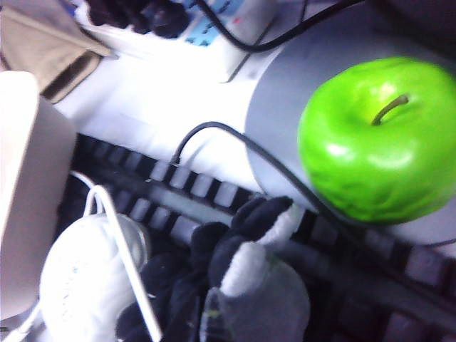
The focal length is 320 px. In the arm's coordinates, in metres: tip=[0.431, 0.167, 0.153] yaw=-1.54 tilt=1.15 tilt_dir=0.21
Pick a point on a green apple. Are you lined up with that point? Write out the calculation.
Green apple: at (377, 128)
Going straight down, the gripper lands at: (222, 305)
Gap right in the picture ≈ 0.062 m
Gap up in the picture ≈ 0.070 m
Picture right, in the arm's axes = (cos(yaw), sin(yaw)) = (cos(-1.54), sin(-1.54)) = (0.031, -1.000)
Picture up, in the arm's axes = (-sin(yaw), cos(yaw)) = (1.000, 0.031)
Move = gap right × picture right + gap up × picture up = 0.062 × (0.031, -1.000) + 0.070 × (1.000, 0.031) = (0.072, -0.060) m
New position = tip + move = (0.431, 0.167) + (0.072, -0.060) = (0.503, 0.107) m
Distance to move = √(0.072² + (-0.060)²) = 0.094 m
Lined up (within 0.02 m)? 0.094 ≥ 0.02, so no
